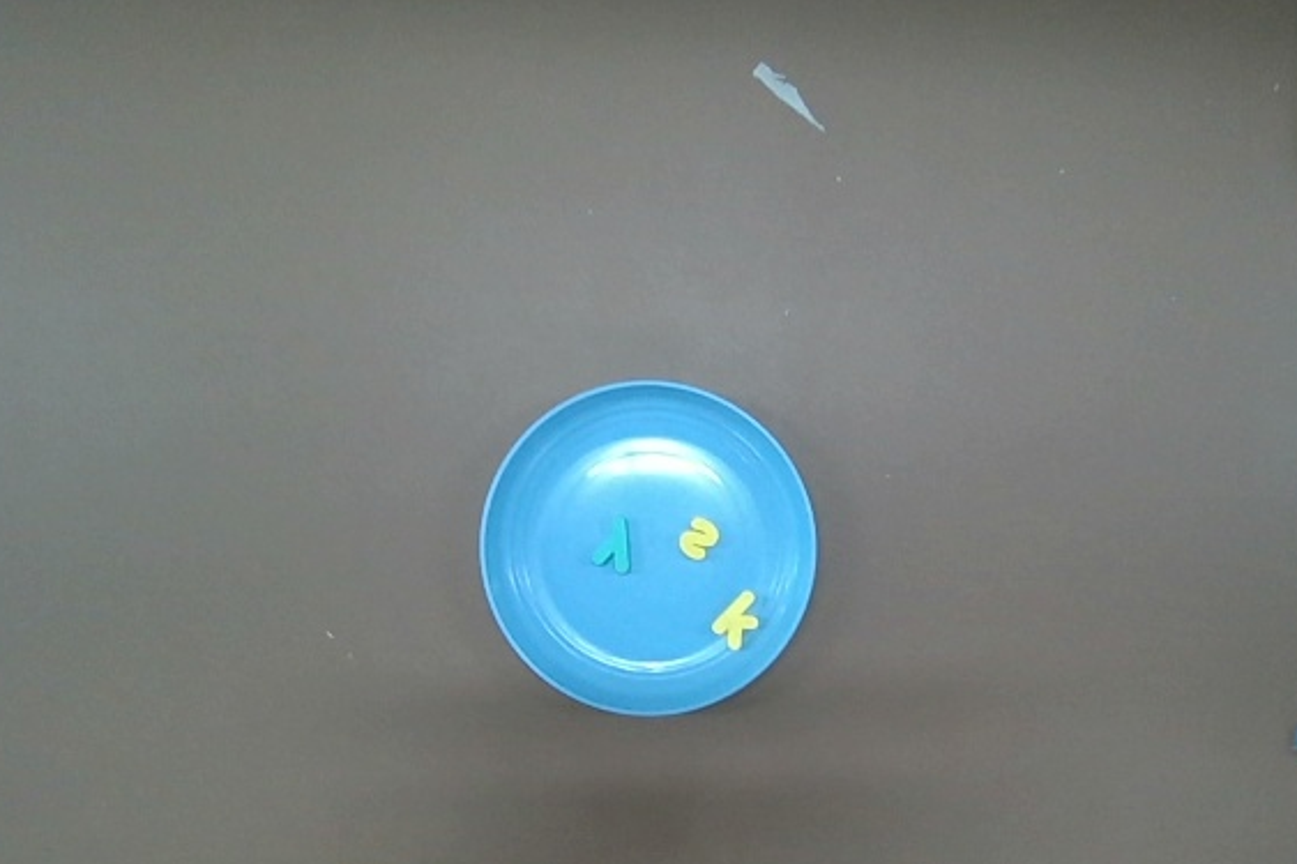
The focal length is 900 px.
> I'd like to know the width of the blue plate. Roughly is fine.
About 20 cm
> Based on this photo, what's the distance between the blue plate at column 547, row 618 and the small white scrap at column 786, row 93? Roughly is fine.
About 35 cm
